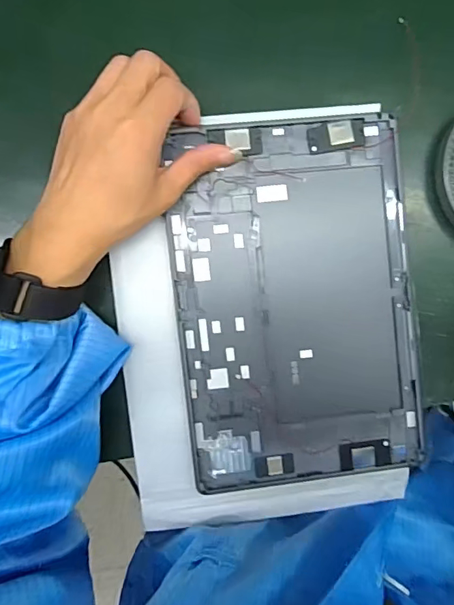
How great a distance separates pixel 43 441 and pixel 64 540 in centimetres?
9.1

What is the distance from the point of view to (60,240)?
0.911ft

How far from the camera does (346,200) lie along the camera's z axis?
12.40 inches

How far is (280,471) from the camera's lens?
334mm

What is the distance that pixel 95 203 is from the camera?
0.28 meters

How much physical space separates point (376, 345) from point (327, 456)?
89mm

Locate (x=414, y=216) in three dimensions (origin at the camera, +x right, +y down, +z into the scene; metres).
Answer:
(0.141, -0.064, 0.323)

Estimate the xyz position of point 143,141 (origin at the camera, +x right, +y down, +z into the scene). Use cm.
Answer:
(-4.6, -9.2, 26.4)

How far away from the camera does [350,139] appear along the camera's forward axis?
308 millimetres

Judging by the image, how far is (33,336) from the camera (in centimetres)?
27.9

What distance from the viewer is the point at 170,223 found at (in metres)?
0.32

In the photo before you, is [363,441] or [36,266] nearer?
[36,266]

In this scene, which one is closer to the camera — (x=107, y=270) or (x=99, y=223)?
(x=99, y=223)

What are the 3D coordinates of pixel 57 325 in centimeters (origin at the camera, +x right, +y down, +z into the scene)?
(-10.0, 1.3, 29.3)

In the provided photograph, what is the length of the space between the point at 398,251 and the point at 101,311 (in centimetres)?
21.2

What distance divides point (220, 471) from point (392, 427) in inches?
5.07

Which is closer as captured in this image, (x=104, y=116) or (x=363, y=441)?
(x=104, y=116)

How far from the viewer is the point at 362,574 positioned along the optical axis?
0.774 ft

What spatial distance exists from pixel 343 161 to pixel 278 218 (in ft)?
0.20

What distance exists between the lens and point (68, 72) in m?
0.33

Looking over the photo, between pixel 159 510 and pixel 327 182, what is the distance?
10.36 inches
